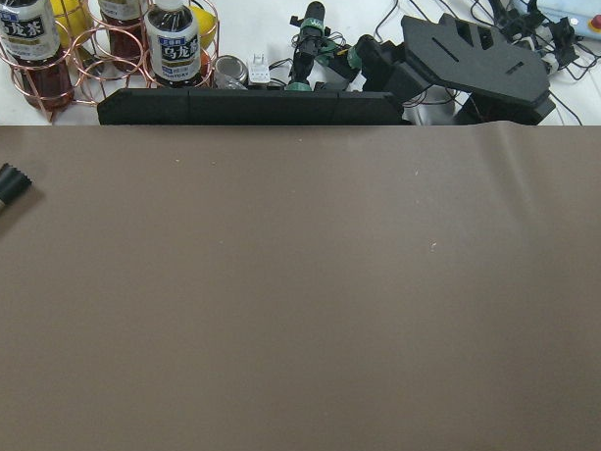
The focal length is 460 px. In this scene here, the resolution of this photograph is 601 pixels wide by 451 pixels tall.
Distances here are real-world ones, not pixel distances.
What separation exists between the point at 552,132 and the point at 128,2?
634 mm

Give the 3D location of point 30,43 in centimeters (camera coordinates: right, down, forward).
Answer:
(-31.4, -21.2, 53.1)

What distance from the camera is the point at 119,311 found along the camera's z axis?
468 mm

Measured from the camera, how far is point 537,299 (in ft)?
1.876

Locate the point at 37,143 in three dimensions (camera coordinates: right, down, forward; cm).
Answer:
(-29.9, -9.3, 52.0)

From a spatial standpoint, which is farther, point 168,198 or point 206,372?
point 168,198

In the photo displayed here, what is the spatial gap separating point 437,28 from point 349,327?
0.469 m

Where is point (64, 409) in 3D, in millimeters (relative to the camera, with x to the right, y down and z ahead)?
(-220, 171, 425)

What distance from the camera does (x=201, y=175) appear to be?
546 millimetres

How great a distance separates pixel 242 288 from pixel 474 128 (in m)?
0.409

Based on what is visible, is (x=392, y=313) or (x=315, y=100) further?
(x=315, y=100)

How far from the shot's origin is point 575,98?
88.5 cm

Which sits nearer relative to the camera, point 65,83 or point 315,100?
point 315,100

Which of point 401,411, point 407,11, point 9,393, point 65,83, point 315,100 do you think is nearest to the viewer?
point 9,393

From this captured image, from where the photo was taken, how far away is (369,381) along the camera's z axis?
491 mm

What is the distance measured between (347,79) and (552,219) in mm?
388

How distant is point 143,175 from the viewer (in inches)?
20.92

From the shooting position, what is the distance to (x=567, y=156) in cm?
67.5

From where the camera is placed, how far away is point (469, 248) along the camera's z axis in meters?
0.582

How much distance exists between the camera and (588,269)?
60.5 cm

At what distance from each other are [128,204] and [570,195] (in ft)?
1.947

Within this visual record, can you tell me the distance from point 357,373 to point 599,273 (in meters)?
0.370

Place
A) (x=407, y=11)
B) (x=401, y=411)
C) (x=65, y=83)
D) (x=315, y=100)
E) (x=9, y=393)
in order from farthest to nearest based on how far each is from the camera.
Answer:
(x=407, y=11), (x=65, y=83), (x=315, y=100), (x=401, y=411), (x=9, y=393)
